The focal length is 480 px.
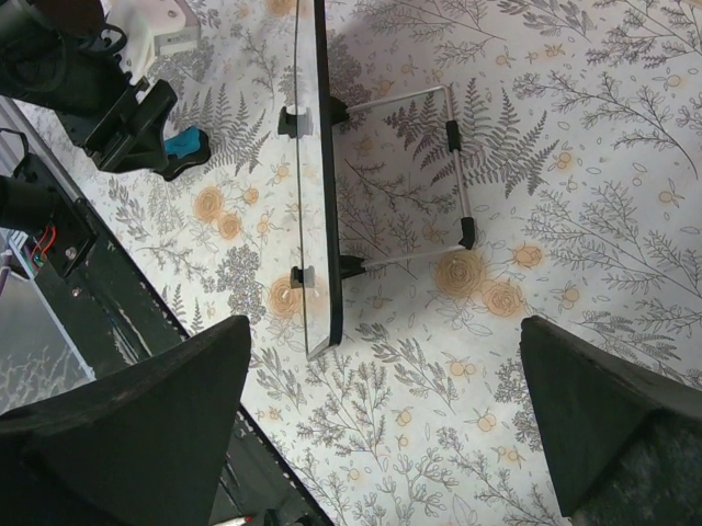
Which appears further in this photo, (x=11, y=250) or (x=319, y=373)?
(x=11, y=250)

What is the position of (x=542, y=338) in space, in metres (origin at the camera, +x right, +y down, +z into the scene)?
(0.051, 0.020, 0.123)

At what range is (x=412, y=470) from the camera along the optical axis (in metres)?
0.382

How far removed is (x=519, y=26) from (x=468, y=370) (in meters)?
0.295

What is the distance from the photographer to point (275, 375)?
1.493 ft

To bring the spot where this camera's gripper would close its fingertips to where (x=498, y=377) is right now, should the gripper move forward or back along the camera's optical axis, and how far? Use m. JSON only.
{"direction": "forward", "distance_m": 0.214}

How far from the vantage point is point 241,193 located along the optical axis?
50.8cm

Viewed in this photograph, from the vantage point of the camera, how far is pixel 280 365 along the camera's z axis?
0.455 m

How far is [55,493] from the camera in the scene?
6.5 cm

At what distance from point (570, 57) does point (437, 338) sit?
254 mm

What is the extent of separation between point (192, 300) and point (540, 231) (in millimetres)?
357

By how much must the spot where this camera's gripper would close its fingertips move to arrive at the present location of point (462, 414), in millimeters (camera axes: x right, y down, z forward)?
(78, 102, 222)

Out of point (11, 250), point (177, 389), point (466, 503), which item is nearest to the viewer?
point (177, 389)

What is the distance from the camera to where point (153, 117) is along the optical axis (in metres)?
0.426

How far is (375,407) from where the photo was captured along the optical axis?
1.329 feet

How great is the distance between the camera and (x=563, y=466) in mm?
109

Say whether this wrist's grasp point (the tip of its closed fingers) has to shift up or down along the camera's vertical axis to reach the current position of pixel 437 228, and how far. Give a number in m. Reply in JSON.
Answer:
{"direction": "up", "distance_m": 0.049}

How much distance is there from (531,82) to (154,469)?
397 mm

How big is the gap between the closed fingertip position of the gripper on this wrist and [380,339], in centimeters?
26.9

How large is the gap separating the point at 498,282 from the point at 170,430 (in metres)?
0.318

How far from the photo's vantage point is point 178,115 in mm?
570

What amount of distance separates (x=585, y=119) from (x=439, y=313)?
19.3 cm

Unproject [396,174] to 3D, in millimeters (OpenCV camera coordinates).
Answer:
(42, -80, 430)

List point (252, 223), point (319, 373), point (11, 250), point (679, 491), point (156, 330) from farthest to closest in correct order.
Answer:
point (11, 250)
point (156, 330)
point (252, 223)
point (319, 373)
point (679, 491)

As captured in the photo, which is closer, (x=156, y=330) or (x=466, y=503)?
(x=466, y=503)

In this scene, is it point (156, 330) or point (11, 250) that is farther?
point (11, 250)

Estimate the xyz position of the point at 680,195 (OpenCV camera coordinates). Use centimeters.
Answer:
(23.7, -4.9, 32.3)
